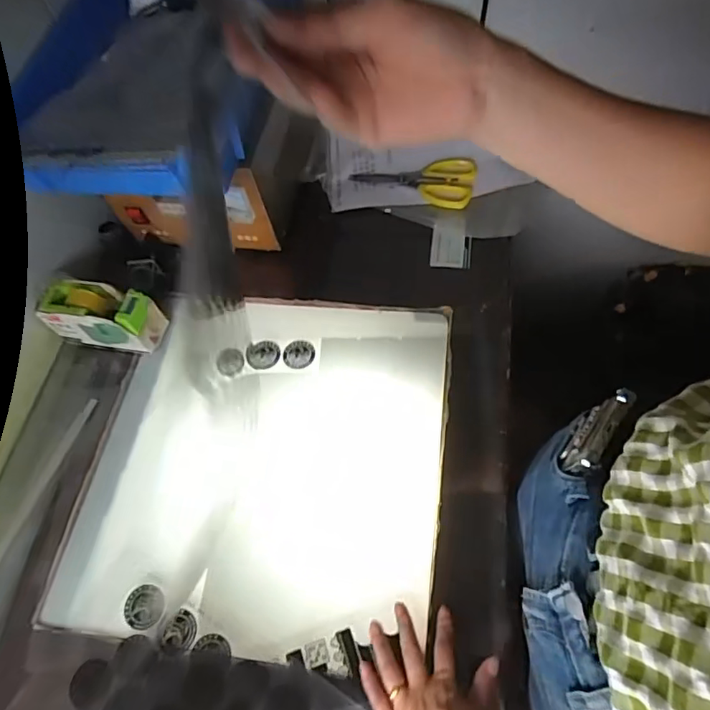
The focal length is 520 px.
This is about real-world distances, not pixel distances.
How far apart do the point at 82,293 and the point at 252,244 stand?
0.227m

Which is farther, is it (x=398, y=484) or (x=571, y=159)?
(x=398, y=484)

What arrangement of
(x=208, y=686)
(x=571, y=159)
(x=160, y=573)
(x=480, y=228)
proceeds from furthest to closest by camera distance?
(x=480, y=228) → (x=160, y=573) → (x=208, y=686) → (x=571, y=159)

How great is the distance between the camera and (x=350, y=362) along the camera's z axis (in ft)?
2.159

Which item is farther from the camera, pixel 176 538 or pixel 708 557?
pixel 176 538

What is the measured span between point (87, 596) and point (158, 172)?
44.8 centimetres

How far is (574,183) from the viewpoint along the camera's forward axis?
30.4 centimetres

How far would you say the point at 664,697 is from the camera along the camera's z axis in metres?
0.216

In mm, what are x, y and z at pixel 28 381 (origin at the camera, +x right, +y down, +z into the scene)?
(-412, 34, 661)

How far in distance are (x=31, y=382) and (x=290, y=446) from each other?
344 mm

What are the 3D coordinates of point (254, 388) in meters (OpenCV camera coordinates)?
(-0.123, 0.041, 0.643)

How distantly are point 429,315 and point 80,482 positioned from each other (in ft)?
1.560

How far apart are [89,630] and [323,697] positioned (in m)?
0.256

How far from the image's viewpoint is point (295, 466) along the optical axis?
613mm

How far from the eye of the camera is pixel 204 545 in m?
0.566

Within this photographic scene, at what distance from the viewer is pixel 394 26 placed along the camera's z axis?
9.21 inches

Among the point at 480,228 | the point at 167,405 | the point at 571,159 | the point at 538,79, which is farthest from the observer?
the point at 480,228

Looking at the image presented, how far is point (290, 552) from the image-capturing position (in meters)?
0.567

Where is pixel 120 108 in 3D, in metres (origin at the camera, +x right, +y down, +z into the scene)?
(-0.292, -0.306, 0.651)

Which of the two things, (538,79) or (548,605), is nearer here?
(538,79)

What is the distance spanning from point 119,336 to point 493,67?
22.22 inches

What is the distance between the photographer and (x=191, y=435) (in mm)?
626

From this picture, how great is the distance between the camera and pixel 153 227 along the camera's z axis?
72.5 centimetres
